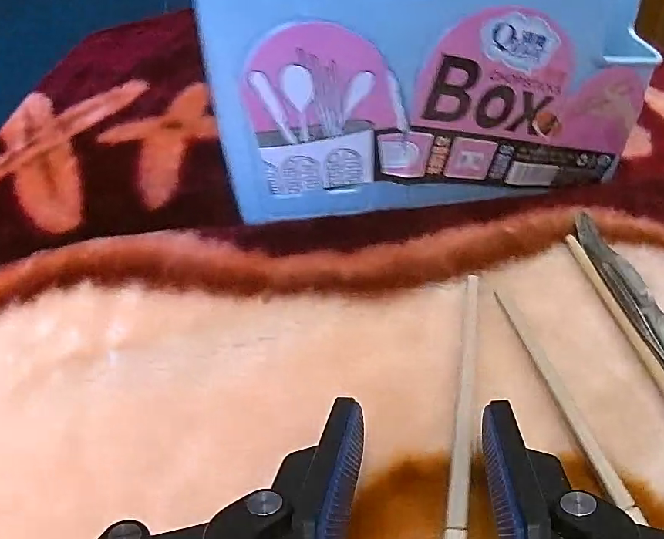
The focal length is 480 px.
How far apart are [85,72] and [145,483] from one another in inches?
13.30

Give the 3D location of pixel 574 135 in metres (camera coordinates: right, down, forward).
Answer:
(0.102, -0.060, 0.181)

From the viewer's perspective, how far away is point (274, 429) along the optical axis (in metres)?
0.137

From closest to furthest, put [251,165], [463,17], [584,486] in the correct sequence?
[584,486] → [463,17] → [251,165]

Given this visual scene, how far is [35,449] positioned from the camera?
13.5 cm

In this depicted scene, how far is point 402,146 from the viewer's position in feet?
0.572

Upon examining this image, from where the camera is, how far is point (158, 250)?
189 mm

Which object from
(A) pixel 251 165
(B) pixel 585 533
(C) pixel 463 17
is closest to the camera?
(B) pixel 585 533

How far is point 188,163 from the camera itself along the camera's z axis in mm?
230

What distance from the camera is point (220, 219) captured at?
0.206 m

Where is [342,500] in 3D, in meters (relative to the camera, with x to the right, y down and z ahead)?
(0.001, 0.047, 0.090)

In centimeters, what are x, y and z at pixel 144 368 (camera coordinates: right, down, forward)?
(-6.5, 3.3, 15.3)

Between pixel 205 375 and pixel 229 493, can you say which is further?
pixel 205 375

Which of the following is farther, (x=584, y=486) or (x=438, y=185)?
(x=438, y=185)

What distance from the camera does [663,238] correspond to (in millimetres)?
173

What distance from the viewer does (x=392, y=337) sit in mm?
153

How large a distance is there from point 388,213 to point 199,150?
109 mm

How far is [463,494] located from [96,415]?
0.119m

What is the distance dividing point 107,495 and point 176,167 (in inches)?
6.20

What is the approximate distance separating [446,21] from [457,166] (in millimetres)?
63

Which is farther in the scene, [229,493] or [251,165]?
[251,165]

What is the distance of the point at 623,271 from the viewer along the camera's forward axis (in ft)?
0.530

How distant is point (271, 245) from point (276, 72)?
0.067 m
